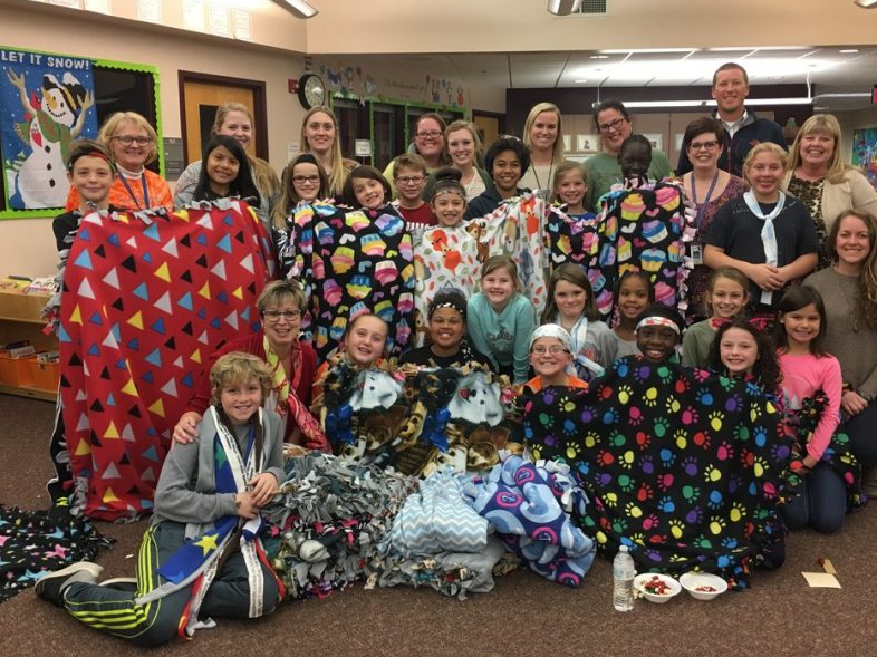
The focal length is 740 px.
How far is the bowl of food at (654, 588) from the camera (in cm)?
250.0
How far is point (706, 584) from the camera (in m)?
2.508
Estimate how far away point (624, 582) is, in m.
2.453
